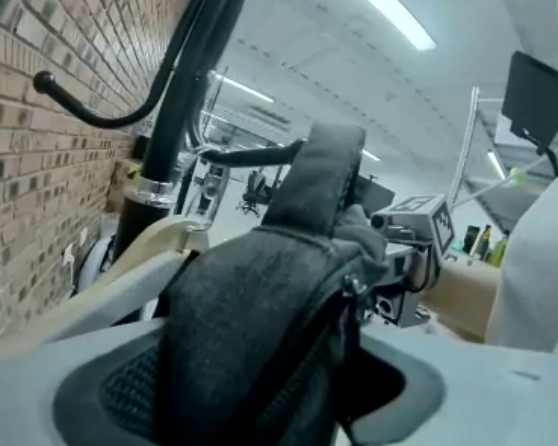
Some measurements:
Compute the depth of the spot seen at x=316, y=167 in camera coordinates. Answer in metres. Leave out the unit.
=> 0.110
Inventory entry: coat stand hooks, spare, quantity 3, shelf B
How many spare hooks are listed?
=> 3 hooks
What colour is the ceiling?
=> The ceiling is white.
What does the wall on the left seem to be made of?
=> Bricks
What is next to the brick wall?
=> A black pole with a curved hook is next to the brick wall.
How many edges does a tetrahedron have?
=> A tetrahedron has six edges.
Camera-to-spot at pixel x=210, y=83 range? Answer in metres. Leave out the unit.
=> 0.180
